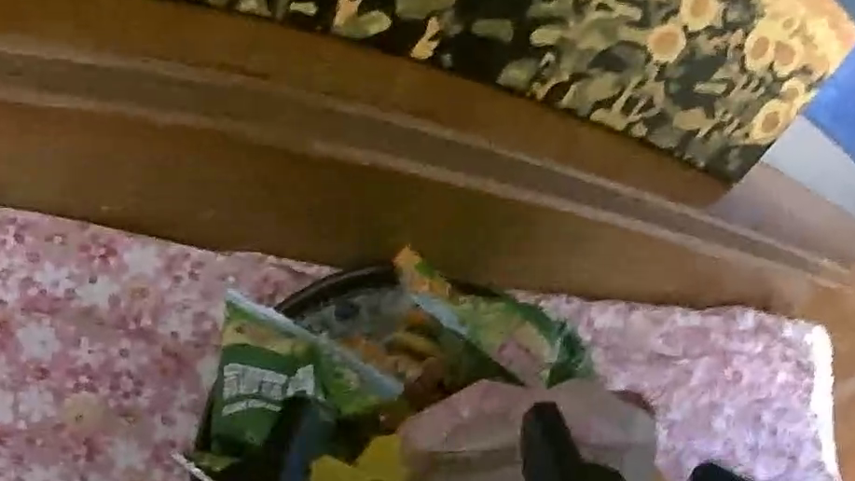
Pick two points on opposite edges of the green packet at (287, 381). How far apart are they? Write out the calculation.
True span: about 5.2 cm
Endpoints: (217, 372), (399, 397)
Apparent span = sqrt((399 - 217)^2 + (397 - 372)^2) = 184 px
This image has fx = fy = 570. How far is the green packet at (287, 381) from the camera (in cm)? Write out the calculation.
Depth = focal length * true span / apparent span = 570 * 5.2 / 184 = 16.1 cm
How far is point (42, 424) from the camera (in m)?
0.141
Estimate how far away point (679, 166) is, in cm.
26.5
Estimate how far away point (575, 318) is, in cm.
25.0
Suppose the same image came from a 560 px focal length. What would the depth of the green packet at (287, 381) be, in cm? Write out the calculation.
Depth = focal length * true span / apparent span = 560 * 5.2 / 184 = 15.8 cm
